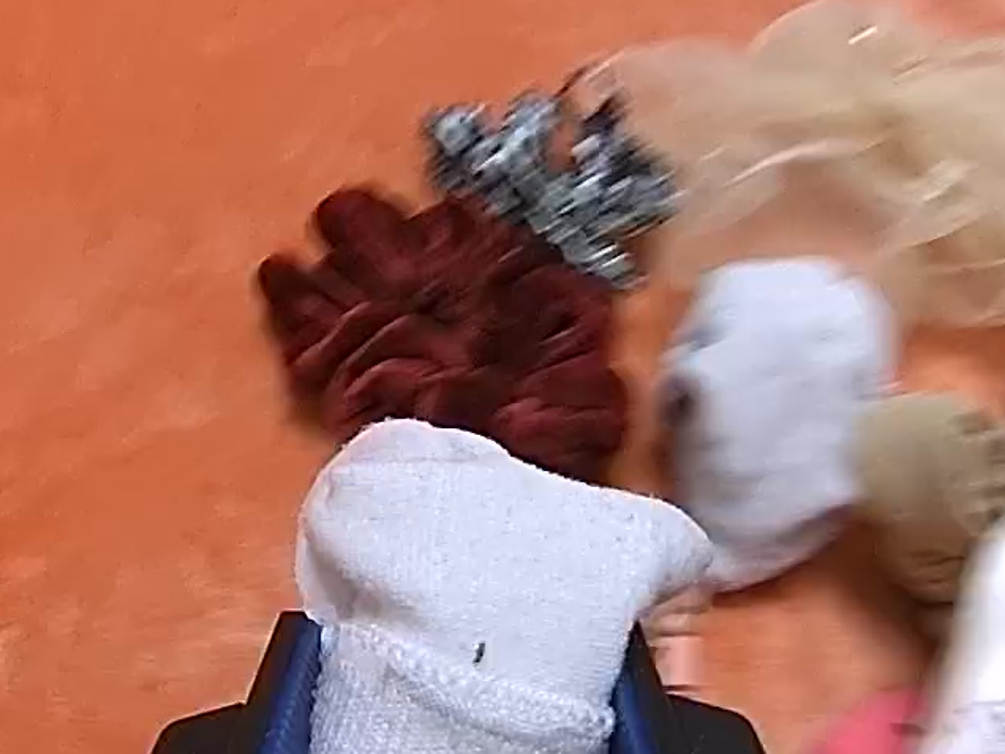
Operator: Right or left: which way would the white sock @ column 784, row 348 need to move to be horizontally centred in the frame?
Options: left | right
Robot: left
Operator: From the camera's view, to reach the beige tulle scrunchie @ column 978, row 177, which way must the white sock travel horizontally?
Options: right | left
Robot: right
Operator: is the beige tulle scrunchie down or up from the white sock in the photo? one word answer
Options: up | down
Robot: up
